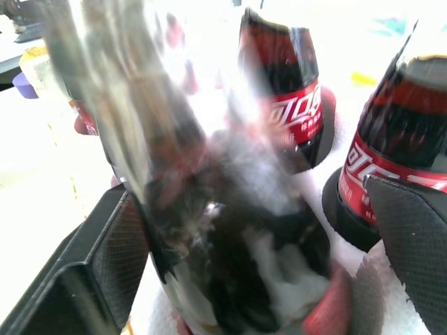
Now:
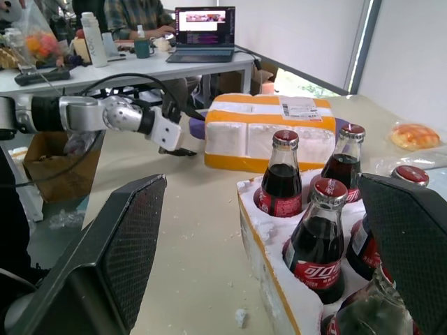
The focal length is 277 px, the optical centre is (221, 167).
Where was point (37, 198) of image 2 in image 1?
out of view
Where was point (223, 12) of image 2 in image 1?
out of view
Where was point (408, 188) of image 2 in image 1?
on the gripper
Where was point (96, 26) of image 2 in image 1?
out of view
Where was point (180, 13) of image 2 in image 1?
out of view
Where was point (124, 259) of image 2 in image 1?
on the gripper
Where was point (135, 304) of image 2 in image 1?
on the gripper
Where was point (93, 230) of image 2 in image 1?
on the gripper
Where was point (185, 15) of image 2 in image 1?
out of view
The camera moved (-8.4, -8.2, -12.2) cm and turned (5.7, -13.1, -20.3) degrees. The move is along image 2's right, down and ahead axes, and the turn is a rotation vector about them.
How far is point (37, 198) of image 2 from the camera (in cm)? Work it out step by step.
In image 1: out of view, so can't triangulate
Depth: about 144.4 cm
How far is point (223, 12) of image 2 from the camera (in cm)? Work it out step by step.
In image 1: out of view, so can't triangulate
Depth: about 148.0 cm
